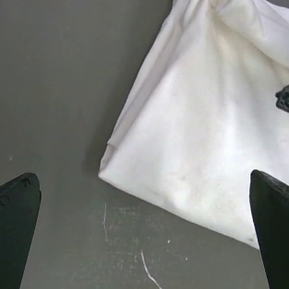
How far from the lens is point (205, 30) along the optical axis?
0.25 meters

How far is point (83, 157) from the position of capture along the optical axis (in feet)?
0.86

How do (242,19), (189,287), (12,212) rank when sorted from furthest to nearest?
(189,287), (242,19), (12,212)

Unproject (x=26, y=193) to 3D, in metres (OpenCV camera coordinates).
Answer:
(-0.043, 0.018, 0.132)

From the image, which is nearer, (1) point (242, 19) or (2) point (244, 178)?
(1) point (242, 19)

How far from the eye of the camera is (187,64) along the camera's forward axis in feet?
0.81

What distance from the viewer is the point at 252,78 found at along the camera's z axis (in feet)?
0.91

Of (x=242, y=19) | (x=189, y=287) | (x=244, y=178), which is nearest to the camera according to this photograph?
(x=242, y=19)

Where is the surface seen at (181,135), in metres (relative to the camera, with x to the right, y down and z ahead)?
(0.026, -0.007, 0.252)

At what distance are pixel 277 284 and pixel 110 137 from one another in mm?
169

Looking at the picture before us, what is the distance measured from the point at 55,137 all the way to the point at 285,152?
178 mm

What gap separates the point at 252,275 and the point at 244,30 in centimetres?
20.3

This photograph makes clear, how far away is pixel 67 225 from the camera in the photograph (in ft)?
0.83

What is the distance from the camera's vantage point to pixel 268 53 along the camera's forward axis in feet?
0.86

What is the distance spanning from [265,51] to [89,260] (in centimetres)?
19.7

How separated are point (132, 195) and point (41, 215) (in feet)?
0.21

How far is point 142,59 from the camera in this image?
0.946 ft

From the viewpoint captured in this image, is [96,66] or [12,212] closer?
[12,212]

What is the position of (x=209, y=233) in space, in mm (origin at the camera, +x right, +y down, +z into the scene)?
(53, 73, 299)

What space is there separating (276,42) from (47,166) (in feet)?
0.61

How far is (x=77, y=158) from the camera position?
10.28 inches

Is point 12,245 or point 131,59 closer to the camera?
point 12,245

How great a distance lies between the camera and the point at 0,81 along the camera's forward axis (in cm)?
24.5
